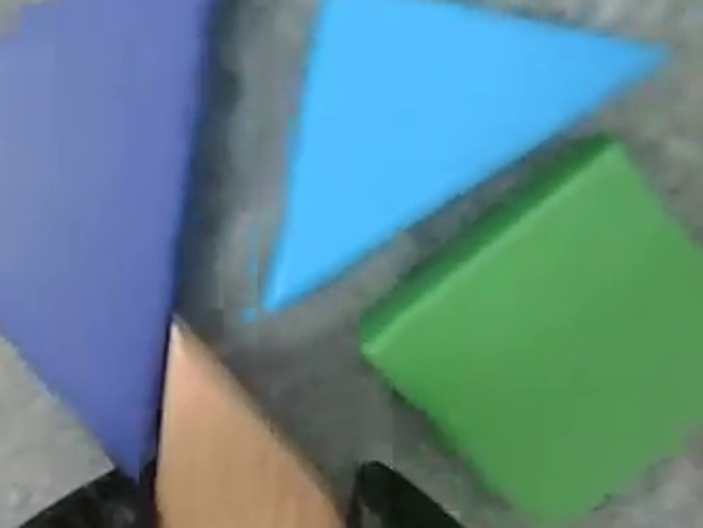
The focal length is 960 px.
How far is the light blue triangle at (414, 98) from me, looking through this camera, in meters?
About 0.102 m.
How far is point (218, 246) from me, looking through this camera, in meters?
About 0.112 m.
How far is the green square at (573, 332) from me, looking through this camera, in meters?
About 0.112 m.
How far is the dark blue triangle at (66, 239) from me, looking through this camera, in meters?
About 0.099 m.
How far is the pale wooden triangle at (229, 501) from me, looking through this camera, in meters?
About 0.112 m.
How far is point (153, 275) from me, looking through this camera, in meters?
About 0.102 m.
